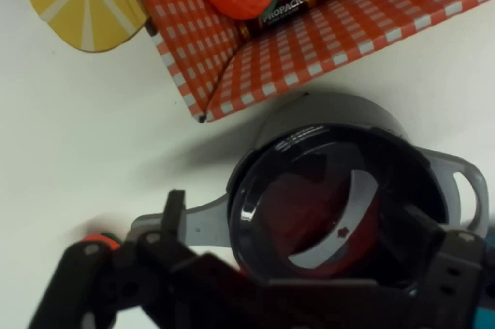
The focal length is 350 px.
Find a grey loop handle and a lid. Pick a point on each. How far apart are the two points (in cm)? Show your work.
Grey loop handle: at (448, 164), depth ≈ 16.6 cm
Lid: at (304, 209), depth ≈ 19.6 cm
Offset across the image ≈ 6.4 cm
Depth offset = 19.6 − 16.6 = 3.0 cm
Straight-line distance = √(offset across the image² + depth offset²) = √(6.4² + 3.0²) = 7.1 cm
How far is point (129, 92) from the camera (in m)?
0.28
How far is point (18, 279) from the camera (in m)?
0.39
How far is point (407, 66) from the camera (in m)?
0.23
